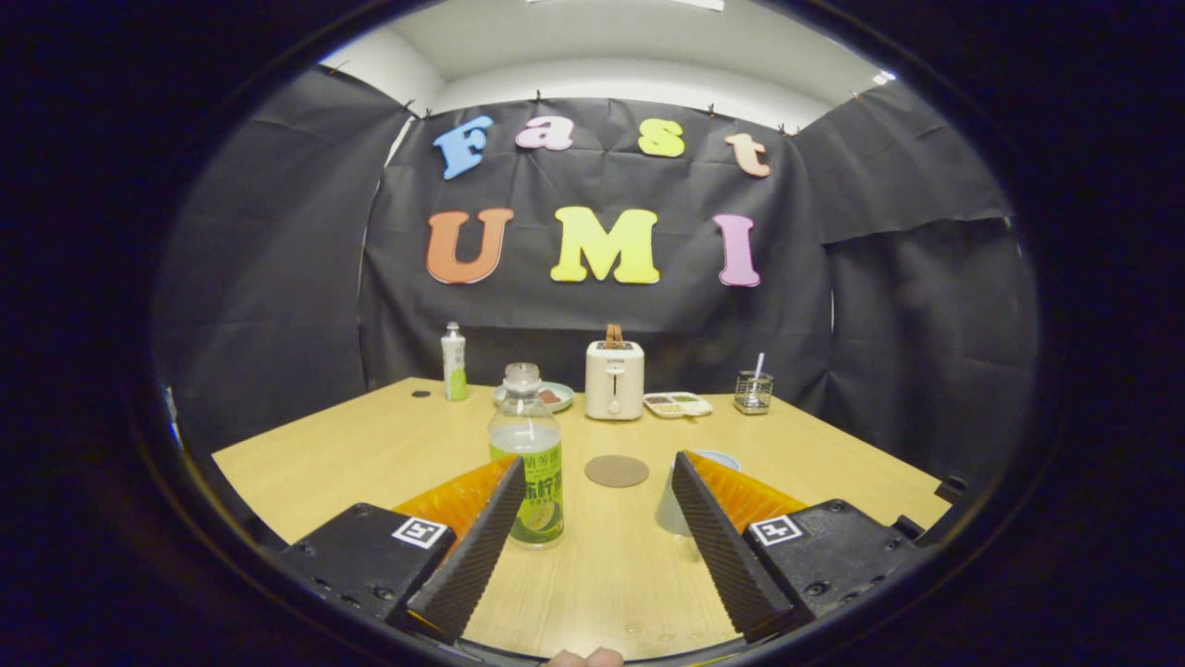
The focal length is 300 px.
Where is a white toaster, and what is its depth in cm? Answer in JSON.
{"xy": [615, 379], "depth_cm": 59.5}
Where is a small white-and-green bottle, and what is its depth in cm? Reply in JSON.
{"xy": [454, 362], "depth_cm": 66.6}
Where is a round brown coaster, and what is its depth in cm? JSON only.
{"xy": [617, 471], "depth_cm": 40.2}
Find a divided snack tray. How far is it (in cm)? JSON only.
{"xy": [679, 404], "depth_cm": 68.3}
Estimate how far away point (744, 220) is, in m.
0.910
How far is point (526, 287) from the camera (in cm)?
90.0
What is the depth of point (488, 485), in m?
0.110
